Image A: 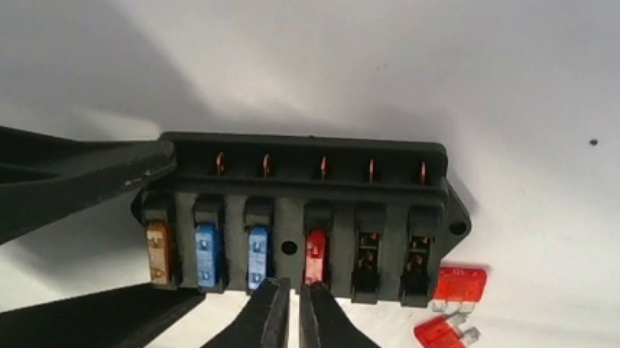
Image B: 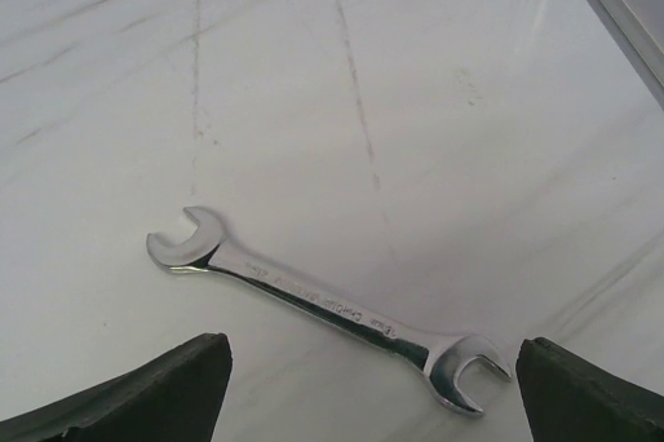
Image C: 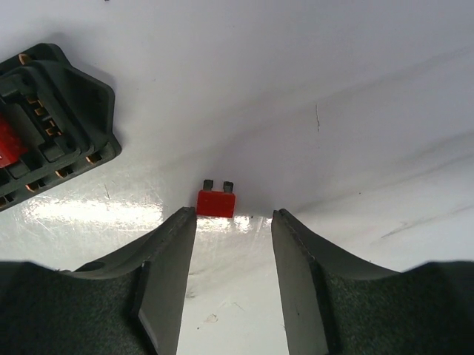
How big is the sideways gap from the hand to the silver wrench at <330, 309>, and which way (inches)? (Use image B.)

0.7 inches left

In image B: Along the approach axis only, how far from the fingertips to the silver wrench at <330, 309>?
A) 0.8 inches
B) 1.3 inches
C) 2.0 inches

C

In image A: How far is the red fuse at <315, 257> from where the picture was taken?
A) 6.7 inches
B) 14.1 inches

A

